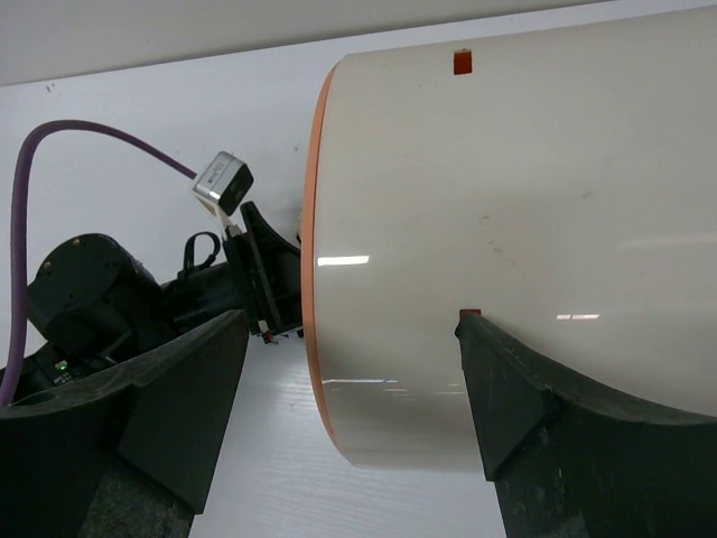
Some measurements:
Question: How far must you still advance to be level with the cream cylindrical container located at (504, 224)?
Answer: Approximately 1.7 cm.

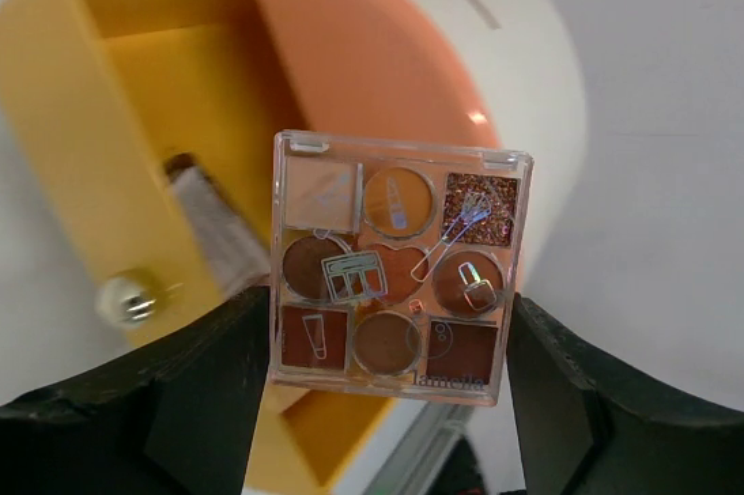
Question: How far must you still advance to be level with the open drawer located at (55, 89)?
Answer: Approximately 7.4 cm.

